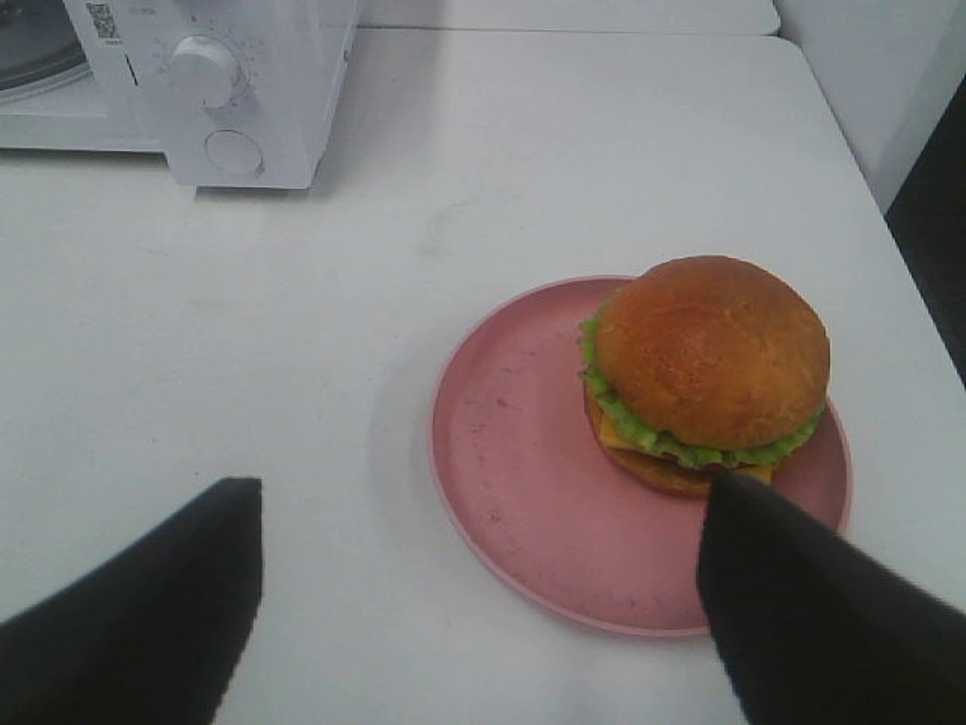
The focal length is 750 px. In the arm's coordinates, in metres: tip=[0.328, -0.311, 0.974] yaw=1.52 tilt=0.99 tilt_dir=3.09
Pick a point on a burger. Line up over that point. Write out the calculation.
Burger: pixel (710, 370)
Spot straight below the gripper: below the image
Gap right in the image ≈ 0.103 m
Gap up in the image ≈ 0.131 m
Image right, in the arm's axes = (cos(yaw), sin(yaw)) = (cos(1.52), sin(1.52)) = (0.051, 0.999)
Image up, in the arm's axes = (-sin(yaw), cos(yaw)) = (-0.999, 0.051)
Move = gap right × image right + gap up × image up = 0.103 × (0.051, 0.999) + 0.131 × (-0.999, 0.051) = (-0.126, 0.110) m
New position = tip + move = (0.328, -0.311) + (-0.126, 0.110) = (0.202, -0.201) m
Distance to move = √((-0.126)² + 0.110²) = 0.167 m
Lined up to begin with (within 0.02 m)? 0.167 ≥ 0.02, so no
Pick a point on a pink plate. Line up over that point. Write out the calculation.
Pink plate: pixel (513, 455)
Spot straight below the gripper: below the image
Gap right in the image ≈ 0.025 m
Gap up in the image ≈ 0.136 m
Image right, in the arm's axes = (cos(yaw), sin(yaw)) = (cos(1.52), sin(1.52)) = (0.051, 0.999)
Image up, in the arm's axes = (-sin(yaw), cos(yaw)) = (-0.999, 0.051)
Move = gap right × image right + gap up × image up = 0.025 × (0.051, 0.999) + 0.136 × (-0.999, 0.051) = (-0.135, 0.032) m
New position = tip + move = (0.328, -0.311) + (-0.135, 0.032) = (0.193, -0.279) m
Distance to move = √((-0.135)² + 0.032²) = 0.139 m
Lined up to begin with (within 0.02 m)? 0.139 ≥ 0.02, so no
